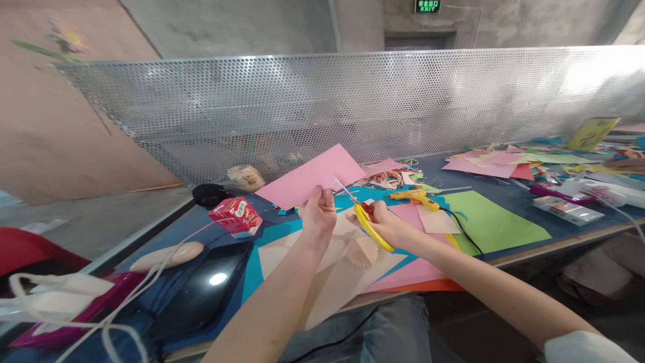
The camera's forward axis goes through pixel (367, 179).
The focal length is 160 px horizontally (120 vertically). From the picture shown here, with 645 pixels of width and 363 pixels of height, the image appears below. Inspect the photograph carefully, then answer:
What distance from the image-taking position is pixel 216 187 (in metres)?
0.537

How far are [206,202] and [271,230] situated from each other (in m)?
0.283

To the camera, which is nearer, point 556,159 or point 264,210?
point 264,210

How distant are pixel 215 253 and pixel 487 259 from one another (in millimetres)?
527

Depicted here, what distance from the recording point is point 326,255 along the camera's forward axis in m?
0.302

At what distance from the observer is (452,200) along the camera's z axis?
1.449 ft

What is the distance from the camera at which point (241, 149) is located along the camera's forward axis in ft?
1.984

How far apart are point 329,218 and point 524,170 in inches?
26.95

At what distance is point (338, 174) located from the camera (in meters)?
0.289

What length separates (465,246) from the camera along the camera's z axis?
30.4cm

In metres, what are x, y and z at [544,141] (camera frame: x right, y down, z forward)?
(0.942, -0.266, 0.851)

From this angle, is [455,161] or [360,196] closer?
[360,196]

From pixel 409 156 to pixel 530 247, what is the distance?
58.8 centimetres

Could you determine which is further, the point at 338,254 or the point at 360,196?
the point at 360,196

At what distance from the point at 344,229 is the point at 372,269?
125mm

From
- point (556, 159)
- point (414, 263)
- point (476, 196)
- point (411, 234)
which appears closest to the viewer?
point (411, 234)

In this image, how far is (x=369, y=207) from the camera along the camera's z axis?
0.310 meters

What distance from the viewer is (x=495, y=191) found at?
468mm

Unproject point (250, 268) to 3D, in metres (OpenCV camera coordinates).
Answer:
(-0.217, 0.214, 0.293)

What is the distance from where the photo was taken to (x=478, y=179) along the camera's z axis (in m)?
0.540

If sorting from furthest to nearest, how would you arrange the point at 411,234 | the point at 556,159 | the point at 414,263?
the point at 556,159
the point at 414,263
the point at 411,234

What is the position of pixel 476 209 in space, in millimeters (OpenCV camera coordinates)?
(269, 98, 399)

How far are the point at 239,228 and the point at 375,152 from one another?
22.91 inches
